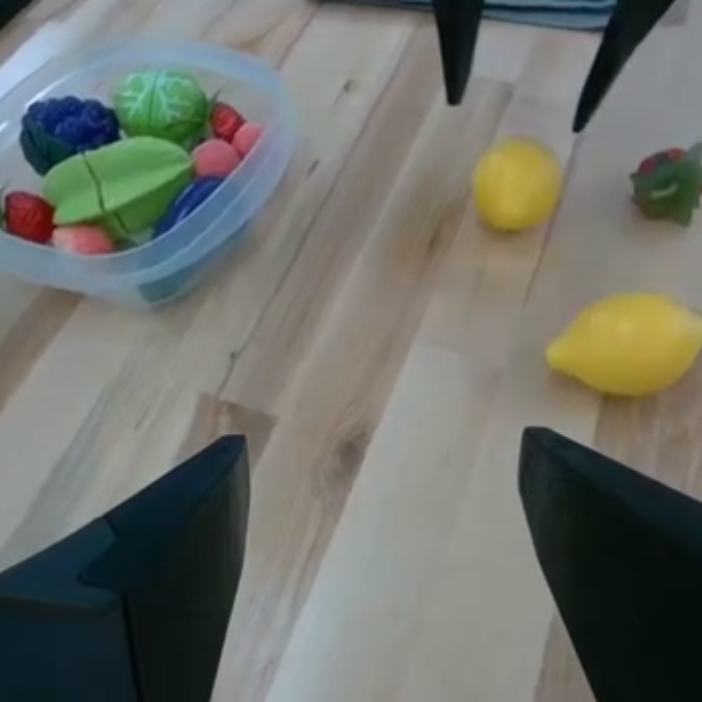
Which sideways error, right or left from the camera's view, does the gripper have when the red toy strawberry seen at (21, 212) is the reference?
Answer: Right.
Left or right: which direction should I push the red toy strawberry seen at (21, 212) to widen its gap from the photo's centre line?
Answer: Left.
